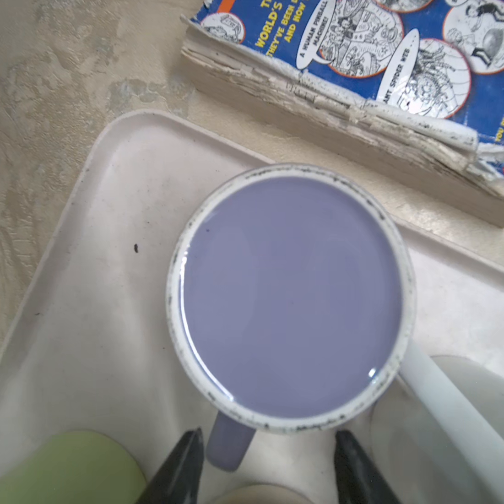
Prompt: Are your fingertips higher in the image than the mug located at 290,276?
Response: Nope.

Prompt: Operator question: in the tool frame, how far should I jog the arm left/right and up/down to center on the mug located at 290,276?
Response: Shift 8 mm right and 38 mm up.

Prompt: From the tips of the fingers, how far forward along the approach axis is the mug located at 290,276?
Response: Roughly 17 mm ahead of the tips.

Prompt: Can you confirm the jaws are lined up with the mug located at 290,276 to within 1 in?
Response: nope

